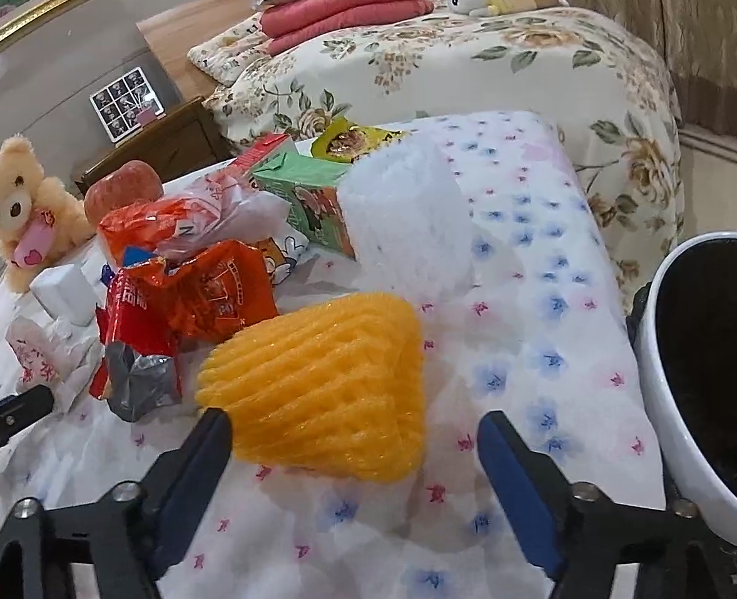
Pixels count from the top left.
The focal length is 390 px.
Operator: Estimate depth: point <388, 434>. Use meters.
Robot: 0.108 m.
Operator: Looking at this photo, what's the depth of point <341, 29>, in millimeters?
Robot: 1048 mm.
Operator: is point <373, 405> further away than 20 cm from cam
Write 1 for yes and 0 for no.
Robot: 0
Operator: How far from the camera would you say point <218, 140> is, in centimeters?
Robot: 129.8 cm.
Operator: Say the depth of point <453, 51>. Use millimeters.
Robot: 713 mm.
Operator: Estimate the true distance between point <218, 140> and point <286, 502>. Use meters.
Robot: 1.457 m.
